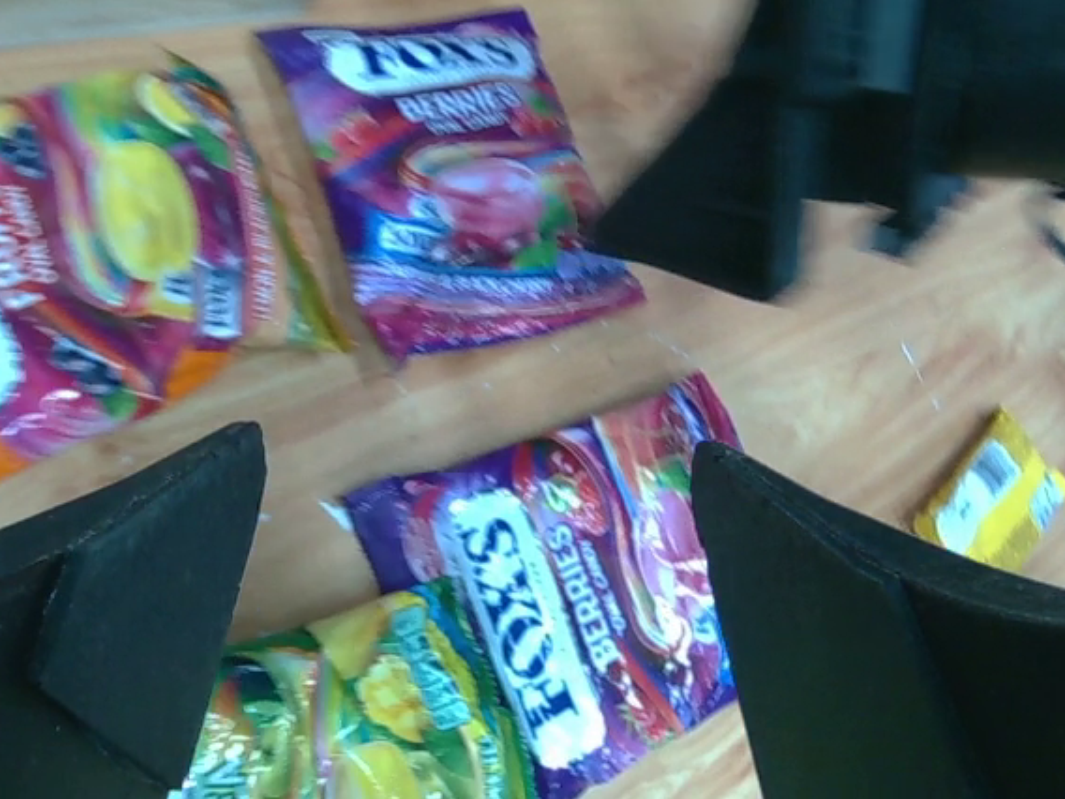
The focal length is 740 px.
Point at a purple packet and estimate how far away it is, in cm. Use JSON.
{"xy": [464, 203], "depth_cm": 29.6}
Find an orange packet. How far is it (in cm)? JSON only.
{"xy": [77, 241], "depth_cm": 23.5}
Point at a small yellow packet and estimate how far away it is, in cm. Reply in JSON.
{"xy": [989, 512], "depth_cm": 37.1}
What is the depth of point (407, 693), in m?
0.23
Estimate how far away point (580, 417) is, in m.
0.32
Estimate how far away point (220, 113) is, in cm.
26.7
